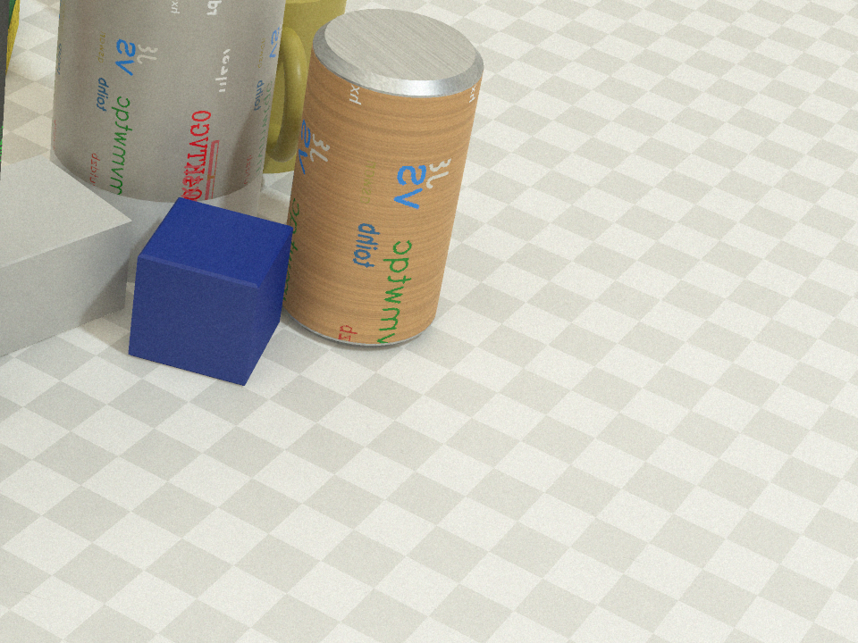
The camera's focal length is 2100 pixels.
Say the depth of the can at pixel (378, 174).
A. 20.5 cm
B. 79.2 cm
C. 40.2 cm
B. 79.2 cm
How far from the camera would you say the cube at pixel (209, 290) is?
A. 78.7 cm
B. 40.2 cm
A. 78.7 cm
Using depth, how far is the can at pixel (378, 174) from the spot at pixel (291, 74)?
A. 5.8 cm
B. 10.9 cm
B. 10.9 cm
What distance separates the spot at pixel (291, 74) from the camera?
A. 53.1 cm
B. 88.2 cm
B. 88.2 cm
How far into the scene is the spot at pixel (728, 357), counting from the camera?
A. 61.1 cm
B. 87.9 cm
B. 87.9 cm
